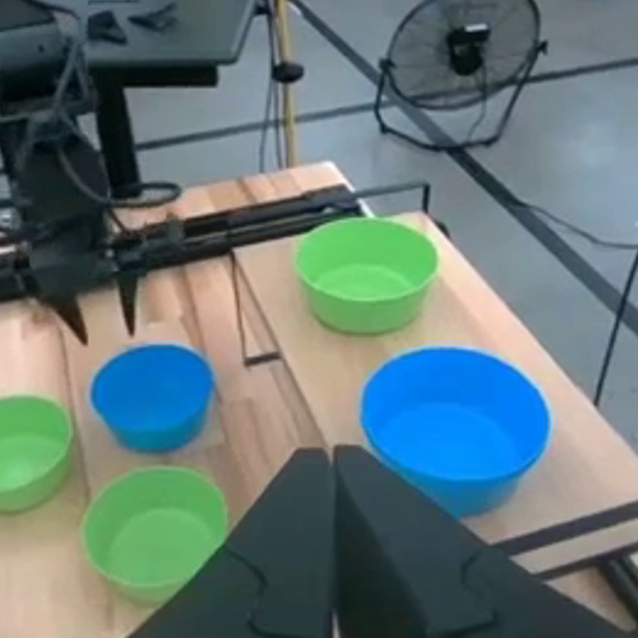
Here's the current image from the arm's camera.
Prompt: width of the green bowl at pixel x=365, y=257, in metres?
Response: I'd say 0.113 m.

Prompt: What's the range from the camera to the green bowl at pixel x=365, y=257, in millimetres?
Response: Roughly 703 mm from the viewpoint.

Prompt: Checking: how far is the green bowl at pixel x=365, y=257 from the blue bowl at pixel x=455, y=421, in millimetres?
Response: Approximately 205 mm.

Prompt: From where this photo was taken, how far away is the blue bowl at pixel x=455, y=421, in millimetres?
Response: 550 mm or so.

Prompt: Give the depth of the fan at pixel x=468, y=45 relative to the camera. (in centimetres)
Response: I'd estimate 282.9 cm.

